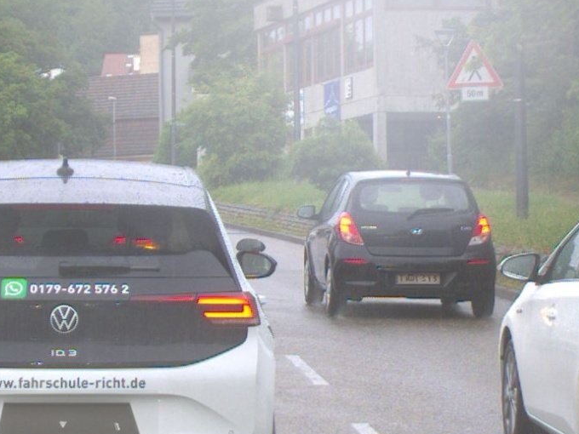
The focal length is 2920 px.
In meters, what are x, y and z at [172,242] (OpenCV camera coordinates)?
(-0.46, 0.10, 11.40)

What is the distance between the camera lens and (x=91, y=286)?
37.0 feet

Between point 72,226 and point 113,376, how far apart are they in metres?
0.61

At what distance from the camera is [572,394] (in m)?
14.6

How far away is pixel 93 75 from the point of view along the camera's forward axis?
11265 mm

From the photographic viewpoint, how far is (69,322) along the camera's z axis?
1119cm

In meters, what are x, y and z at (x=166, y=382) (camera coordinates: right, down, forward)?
(-0.47, 0.63, 11.18)

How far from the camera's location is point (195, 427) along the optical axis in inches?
443

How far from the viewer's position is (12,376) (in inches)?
441

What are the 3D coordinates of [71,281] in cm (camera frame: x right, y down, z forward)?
(-85, 25, 1129)

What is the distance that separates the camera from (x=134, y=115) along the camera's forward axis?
37.0ft

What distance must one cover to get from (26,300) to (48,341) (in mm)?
186

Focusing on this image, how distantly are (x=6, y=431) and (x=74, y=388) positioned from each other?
31cm

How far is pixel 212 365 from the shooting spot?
11332 millimetres

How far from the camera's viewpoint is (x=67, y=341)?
11.2 metres

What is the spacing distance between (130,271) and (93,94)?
69cm
